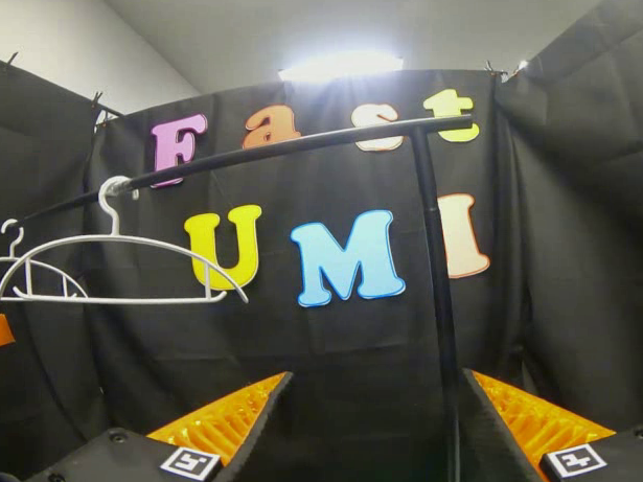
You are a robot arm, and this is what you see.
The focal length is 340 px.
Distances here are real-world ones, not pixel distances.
> The spot at pixel (376, 197) to the spot at pixel (472, 173), how far?
Roughly 34.8 cm.
> From the camera, how far is the spot at pixel (376, 197)?
110.1 cm.
> Is it the spot at pixel (574, 131) or the spot at pixel (171, 221) that's closer to the camera?
The spot at pixel (574, 131) is the nearer one.
